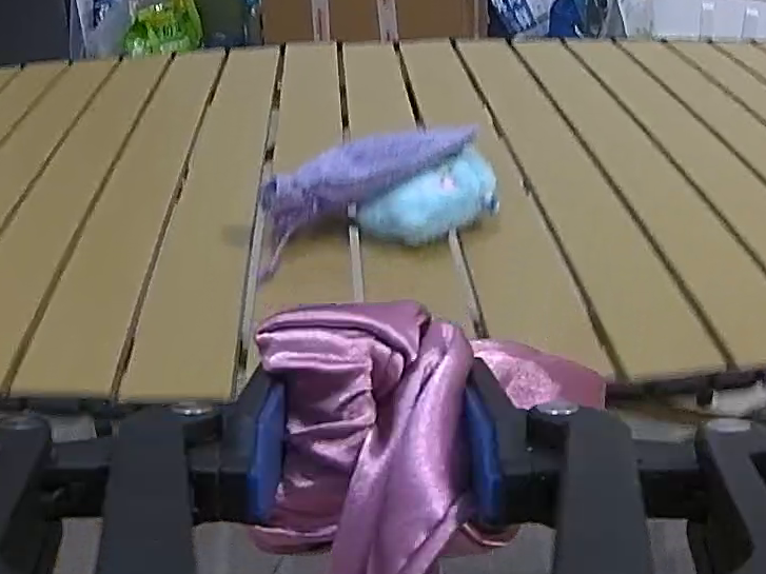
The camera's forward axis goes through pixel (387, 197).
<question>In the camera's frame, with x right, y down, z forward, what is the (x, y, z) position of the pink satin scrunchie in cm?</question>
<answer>0.0, 4.8, 13.0</answer>
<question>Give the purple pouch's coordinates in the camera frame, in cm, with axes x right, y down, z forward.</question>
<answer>-0.4, -1.0, 47.0</answer>
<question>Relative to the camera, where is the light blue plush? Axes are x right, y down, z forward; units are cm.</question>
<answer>4.4, 0.7, 46.0</answer>
